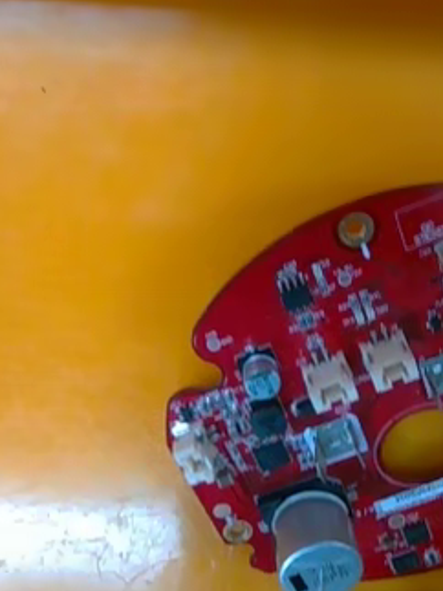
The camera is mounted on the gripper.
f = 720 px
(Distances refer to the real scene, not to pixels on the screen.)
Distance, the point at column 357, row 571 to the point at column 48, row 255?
8.2cm
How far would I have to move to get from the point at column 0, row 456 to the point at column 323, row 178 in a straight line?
8.5cm
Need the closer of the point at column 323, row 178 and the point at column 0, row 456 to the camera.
The point at column 323, row 178
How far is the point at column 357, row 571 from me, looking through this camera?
13.1cm
